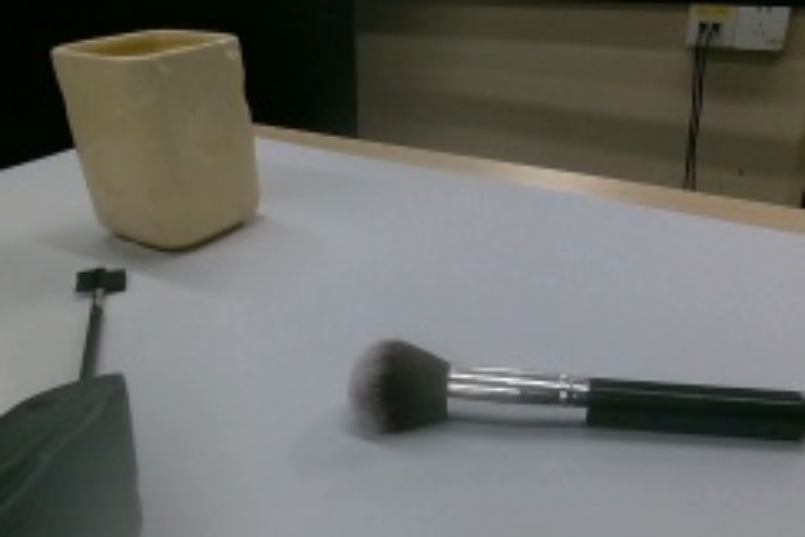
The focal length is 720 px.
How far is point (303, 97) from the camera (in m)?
1.312
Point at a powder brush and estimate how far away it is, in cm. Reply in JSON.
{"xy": [581, 396], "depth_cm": 25.6}
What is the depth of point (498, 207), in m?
0.456
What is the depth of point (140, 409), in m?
0.285
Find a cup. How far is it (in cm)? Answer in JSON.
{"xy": [160, 111], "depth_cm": 37.4}
